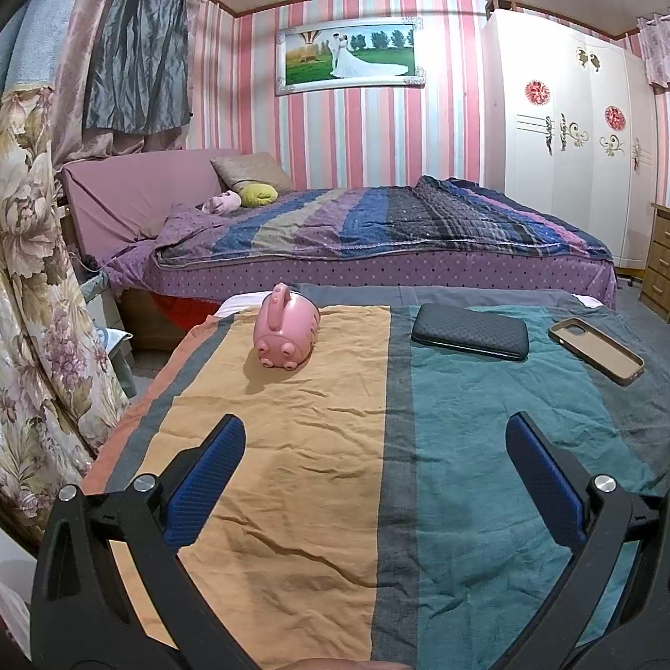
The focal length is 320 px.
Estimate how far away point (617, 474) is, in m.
0.200
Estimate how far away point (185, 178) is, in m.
1.709
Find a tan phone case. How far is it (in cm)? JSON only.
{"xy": [597, 351], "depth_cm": 35.8}
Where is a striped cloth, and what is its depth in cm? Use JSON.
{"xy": [322, 413], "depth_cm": 30.0}
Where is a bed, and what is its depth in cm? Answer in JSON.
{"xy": [374, 227], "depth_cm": 98.7}
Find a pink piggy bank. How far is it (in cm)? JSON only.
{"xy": [286, 330], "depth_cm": 34.2}
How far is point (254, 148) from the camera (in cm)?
250.9
